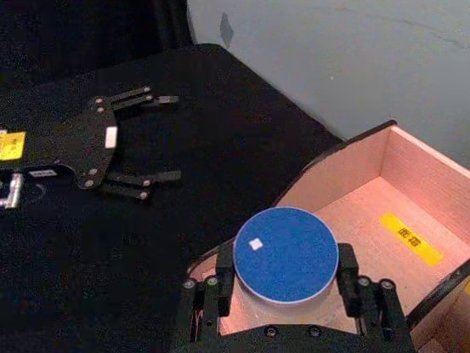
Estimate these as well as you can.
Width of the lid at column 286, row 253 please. 4.7 centimetres
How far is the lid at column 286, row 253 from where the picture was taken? 14.8 centimetres
